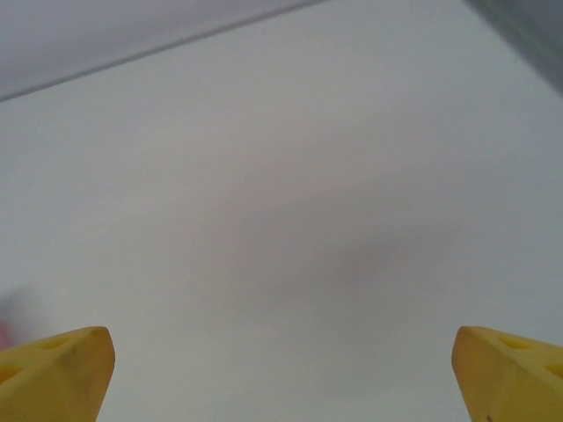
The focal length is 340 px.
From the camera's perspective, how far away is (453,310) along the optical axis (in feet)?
0.722

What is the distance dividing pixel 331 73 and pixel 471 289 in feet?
0.825

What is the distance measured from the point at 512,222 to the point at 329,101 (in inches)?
7.60

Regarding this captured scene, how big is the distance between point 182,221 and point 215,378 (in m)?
0.132

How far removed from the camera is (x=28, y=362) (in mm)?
70

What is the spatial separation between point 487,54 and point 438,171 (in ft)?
0.508

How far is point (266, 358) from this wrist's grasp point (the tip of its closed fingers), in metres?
0.147

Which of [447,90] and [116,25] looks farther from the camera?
[116,25]

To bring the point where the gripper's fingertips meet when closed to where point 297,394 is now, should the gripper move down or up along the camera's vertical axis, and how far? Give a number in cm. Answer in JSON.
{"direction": "down", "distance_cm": 7.8}

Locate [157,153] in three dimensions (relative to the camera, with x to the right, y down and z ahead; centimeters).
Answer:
(-12.8, -5.8, 34.9)

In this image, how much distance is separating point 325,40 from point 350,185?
20.8cm

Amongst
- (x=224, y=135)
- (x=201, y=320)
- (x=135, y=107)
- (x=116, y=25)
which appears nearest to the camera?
(x=201, y=320)

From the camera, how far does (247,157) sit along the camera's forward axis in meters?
0.322

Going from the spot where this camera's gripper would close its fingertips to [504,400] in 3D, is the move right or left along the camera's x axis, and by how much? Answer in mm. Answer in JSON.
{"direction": "right", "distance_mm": 48}

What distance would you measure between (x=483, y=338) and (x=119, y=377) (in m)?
0.241

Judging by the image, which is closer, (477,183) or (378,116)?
(477,183)

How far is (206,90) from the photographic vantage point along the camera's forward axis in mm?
388

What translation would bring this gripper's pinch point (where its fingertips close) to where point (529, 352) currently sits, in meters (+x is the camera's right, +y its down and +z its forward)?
(0.053, -0.004, -0.019)

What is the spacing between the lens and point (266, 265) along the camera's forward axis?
0.261m

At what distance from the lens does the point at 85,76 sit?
1.500ft

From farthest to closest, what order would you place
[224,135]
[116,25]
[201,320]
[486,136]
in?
[116,25], [224,135], [486,136], [201,320]

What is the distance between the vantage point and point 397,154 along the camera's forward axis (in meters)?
0.292

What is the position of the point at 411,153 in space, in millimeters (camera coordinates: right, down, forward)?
(108, -49, 290)

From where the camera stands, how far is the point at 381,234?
0.842 ft

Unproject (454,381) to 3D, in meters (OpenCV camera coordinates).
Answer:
(0.100, 0.100, 0.199)

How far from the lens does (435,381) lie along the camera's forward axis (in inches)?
7.93
